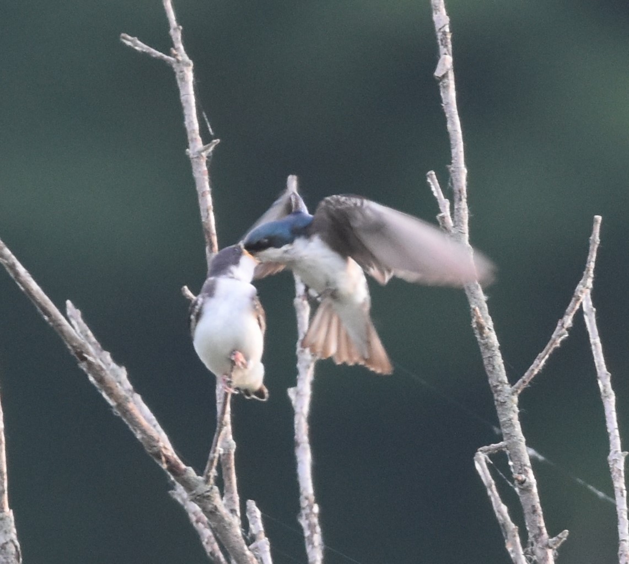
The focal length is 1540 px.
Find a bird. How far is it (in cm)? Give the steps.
Position in the image: (349, 260)
Endpoints: (243, 247), (487, 283)
Size in pixels = √((487 - 243)² + (283 - 247)²) = 247 px
Actual size ≈ 15.5 cm
Depth = focal length · actual size / size in pixels = 1540 · 15.5 / 247 = 96.6 cm
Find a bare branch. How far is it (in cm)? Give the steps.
Position in the image: (569, 311)
Endpoints: (518, 393), (600, 217)
Size in pixels = √((600 - 518)² + (393 - 217)²) = 194 px
Actual size ≈ 10.1 cm
Depth = focal length · actual size / size in pixels = 1540 · 10.1 / 194 = 80.2 cm
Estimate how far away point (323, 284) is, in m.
1.00
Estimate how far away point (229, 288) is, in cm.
89.9
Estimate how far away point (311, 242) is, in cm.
97.2
